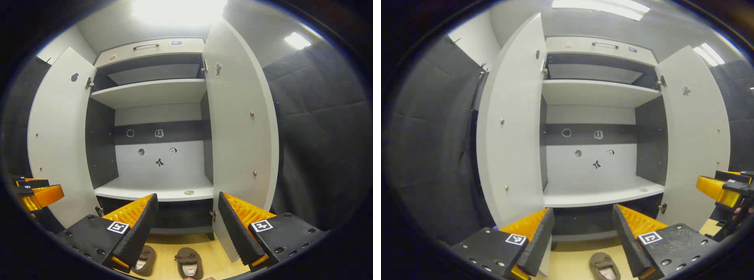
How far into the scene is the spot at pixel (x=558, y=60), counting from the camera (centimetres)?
51.6 cm
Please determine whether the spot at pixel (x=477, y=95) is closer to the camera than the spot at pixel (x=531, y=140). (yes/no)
No
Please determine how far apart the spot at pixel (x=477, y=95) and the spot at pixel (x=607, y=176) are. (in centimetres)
116.4 cm
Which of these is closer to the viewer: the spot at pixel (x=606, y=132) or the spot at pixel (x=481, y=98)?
The spot at pixel (x=481, y=98)
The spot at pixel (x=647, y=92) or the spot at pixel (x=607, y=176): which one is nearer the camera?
The spot at pixel (x=647, y=92)
